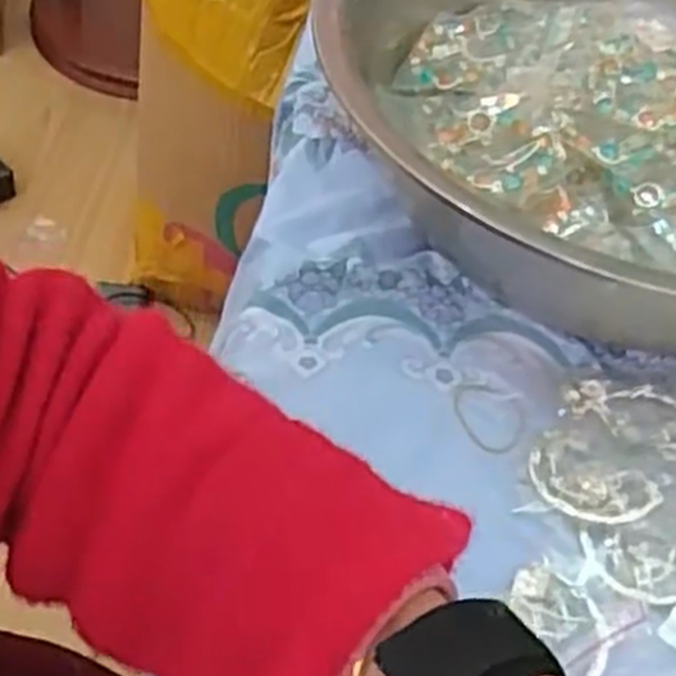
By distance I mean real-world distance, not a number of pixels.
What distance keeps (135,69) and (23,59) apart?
0.945 feet

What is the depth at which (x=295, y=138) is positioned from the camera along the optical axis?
547 millimetres

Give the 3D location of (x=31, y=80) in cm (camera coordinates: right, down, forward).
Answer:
(-57.8, -49.0, 185.0)

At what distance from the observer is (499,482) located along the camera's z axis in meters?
0.412

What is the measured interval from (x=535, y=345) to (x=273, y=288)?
0.127m

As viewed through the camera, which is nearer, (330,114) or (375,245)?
(375,245)

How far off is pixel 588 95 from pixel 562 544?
0.232 metres

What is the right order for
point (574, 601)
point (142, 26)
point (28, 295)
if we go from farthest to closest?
point (142, 26) → point (574, 601) → point (28, 295)

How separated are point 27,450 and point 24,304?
0.046 meters

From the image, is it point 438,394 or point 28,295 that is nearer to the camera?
point 28,295

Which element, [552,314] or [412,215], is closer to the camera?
[552,314]

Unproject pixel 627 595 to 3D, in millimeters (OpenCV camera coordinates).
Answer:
(111, 98, 377)

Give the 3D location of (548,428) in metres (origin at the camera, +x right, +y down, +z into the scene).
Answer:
(0.092, 0.039, 0.428)

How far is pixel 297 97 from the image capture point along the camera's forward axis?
22.53 inches

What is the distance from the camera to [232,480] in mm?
267

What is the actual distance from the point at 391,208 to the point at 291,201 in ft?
0.171

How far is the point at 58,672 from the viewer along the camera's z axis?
1.626ft

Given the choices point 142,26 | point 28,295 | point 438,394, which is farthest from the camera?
point 142,26

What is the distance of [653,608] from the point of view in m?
0.372

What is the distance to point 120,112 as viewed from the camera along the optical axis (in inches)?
72.03

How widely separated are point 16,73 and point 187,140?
36.5cm

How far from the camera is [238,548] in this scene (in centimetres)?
26.0

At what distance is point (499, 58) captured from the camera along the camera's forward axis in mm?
527
